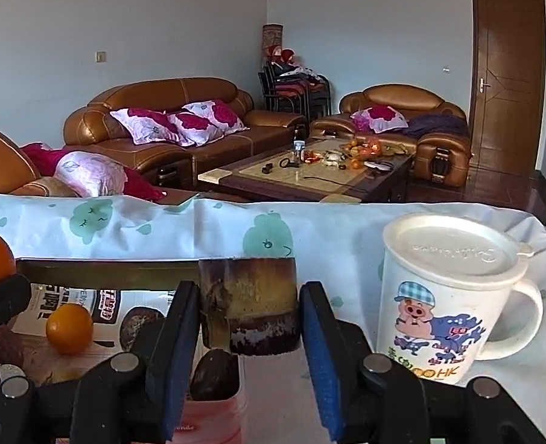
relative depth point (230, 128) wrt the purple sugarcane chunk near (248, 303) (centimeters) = 293.1
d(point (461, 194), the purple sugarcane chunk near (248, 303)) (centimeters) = 336.4
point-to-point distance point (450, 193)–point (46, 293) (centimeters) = 324.9
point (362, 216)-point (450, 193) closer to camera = point (362, 216)
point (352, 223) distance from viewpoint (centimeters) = 34.1
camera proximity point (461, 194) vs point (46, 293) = point (46, 293)
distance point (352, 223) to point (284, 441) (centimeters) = 20.8
